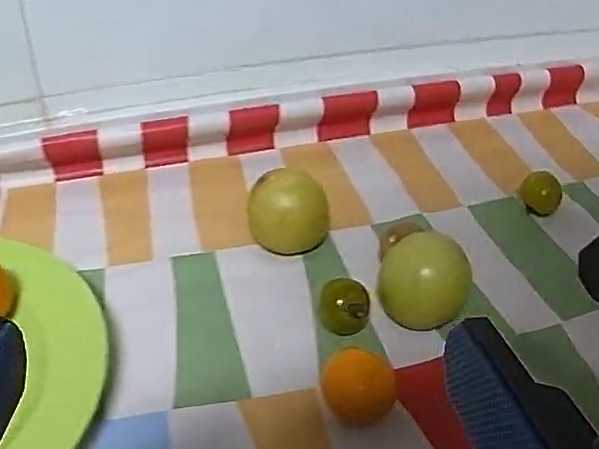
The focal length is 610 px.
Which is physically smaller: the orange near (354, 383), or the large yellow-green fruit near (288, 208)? The orange.
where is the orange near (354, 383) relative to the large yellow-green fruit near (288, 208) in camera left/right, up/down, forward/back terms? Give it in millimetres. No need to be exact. Right by 20 mm, then down by 68 mm, then back by 99 mm.
